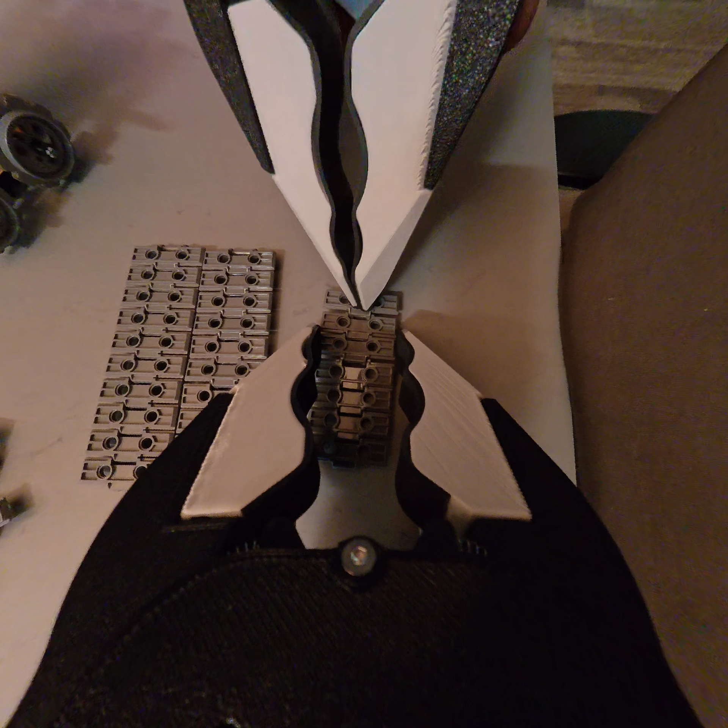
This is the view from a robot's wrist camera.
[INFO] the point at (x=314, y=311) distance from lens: 0.16 m
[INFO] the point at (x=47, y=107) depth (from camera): 0.20 m
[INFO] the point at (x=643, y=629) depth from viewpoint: 0.05 m
